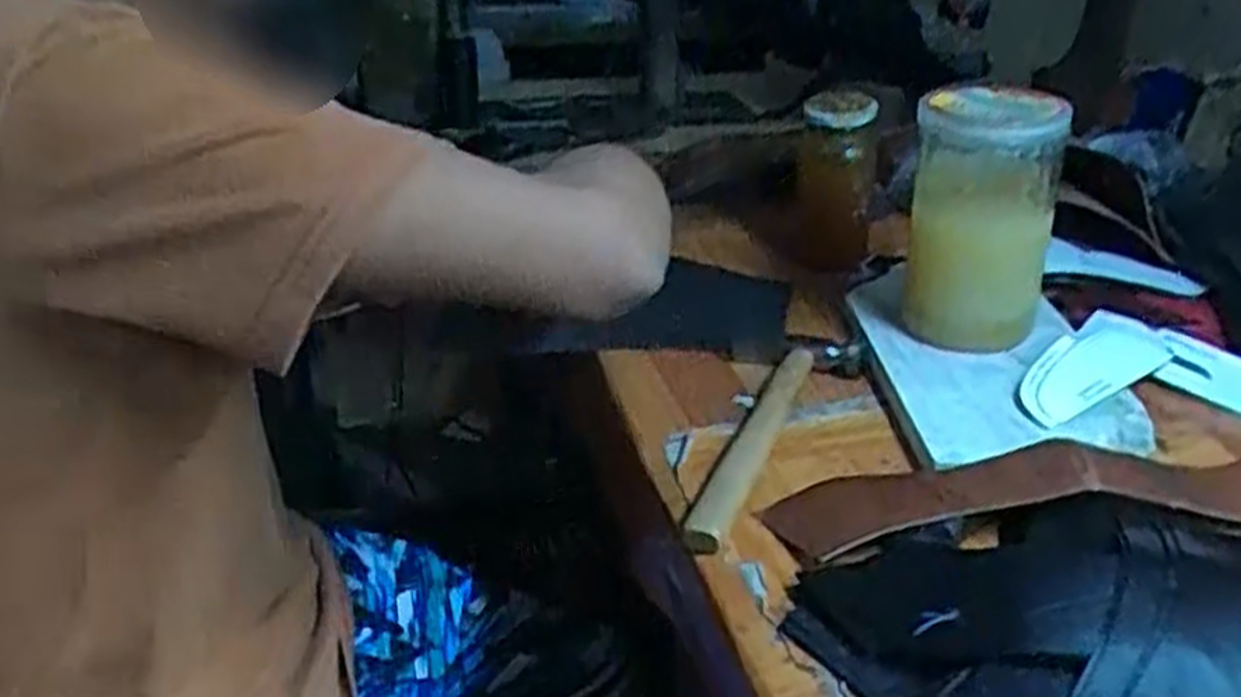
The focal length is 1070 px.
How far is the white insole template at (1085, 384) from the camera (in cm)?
71.4
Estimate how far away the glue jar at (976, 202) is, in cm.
74.2
